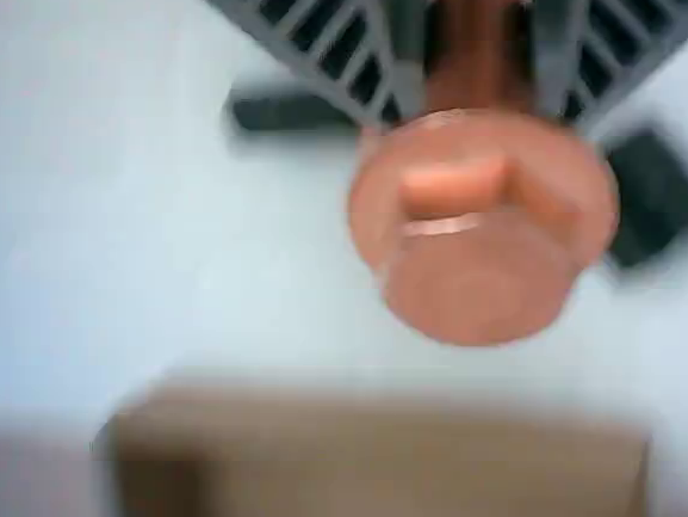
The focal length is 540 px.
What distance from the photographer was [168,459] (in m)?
0.276

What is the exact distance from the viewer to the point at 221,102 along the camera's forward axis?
1.116 feet

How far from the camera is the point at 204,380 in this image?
293 mm

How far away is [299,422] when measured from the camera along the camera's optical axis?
295 mm

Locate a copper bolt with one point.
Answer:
(479, 220)

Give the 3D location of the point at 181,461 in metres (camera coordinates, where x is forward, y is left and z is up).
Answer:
(0.277, 0.083, -0.104)

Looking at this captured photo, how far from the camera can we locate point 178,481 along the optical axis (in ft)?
0.900

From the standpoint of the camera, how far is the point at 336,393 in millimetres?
306

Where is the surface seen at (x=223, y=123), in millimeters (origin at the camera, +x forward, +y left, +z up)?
(337, 76, 85)

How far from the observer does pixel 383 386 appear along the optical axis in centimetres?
31.2

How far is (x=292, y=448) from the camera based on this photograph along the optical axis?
0.291 metres
